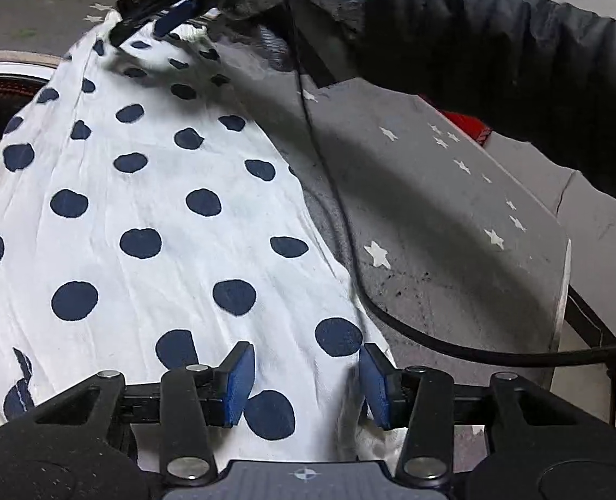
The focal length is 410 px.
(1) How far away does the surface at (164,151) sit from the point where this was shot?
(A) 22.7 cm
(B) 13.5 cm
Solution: (A) 22.7 cm
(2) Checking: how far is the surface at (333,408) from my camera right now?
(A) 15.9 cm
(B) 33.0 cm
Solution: (A) 15.9 cm
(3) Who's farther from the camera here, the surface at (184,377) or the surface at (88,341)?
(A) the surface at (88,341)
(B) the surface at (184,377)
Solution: (A) the surface at (88,341)
